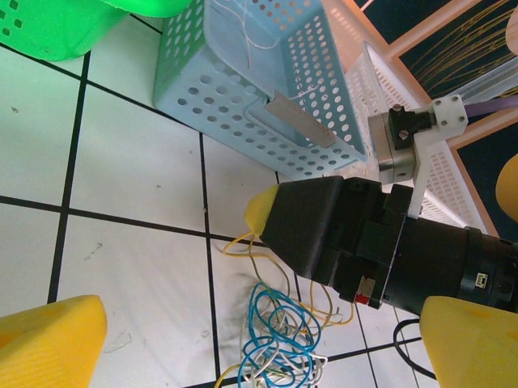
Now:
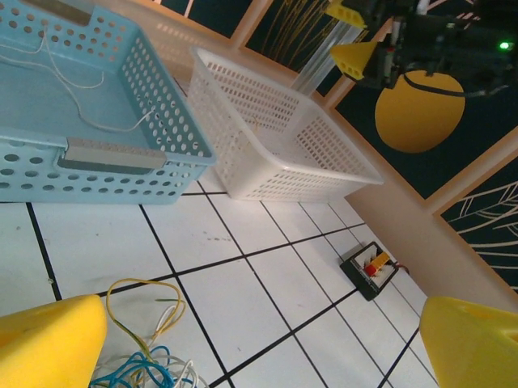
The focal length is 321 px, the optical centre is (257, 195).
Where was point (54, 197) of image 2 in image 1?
[221, 136]
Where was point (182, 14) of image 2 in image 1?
[359, 7]
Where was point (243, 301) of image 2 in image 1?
[335, 300]
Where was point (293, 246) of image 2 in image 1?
hidden
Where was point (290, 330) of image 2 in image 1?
[366, 347]
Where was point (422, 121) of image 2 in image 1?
out of view
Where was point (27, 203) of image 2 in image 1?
[200, 133]
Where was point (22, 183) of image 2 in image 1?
[210, 115]
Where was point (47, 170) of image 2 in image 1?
[237, 111]
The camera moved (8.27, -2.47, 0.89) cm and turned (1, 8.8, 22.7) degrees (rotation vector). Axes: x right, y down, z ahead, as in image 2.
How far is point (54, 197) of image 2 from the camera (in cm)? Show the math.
In image 1: (221, 136)
Lens distortion: small
With the camera's turn undone = (221, 136) rotated by (-1, -8.8, -22.7) degrees = (151, 169)
Shift in x = 151 - 54 = 97 px
Pixels from centre = 151 - 257 = -106 px
Depth = (focal length * move right - pixels from centre * move ahead) / shift = (321 * 8.27 - (-106) * 0.89) / 97 = (2654.67 - (-94.34)) / 97 = 2749.01 / 97 = 28.3 cm
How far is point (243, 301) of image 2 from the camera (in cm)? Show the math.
In image 1: (335, 300)
Lens distortion: small
With the camera's turn undone = (335, 300) rotated by (-1, -8.8, -22.7) degrees = (320, 275)
Shift in x = 320 - 243 = 77 px
Pixels from centre = 320 - 257 = 63 px
Depth = (focal length * move right - pixels from centre * move ahead) / shift = (321 * 8.27 - 63 * 0.89) / 77 = (2654.67 - 56.07) / 77 = 2598.6 / 77 = 33.7 cm
